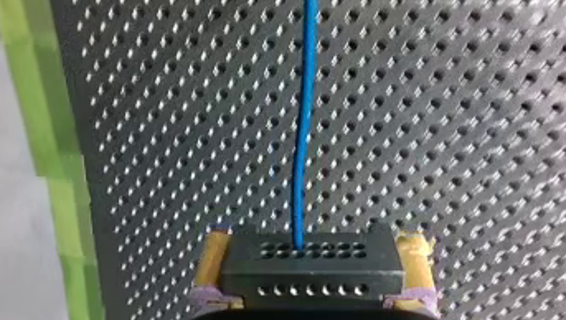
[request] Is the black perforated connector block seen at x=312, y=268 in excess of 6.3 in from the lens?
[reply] No
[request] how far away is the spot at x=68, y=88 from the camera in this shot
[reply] ~422 mm
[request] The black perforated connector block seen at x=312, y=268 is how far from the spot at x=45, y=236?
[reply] ~449 mm
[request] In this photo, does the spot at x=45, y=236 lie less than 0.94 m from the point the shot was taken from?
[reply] Yes
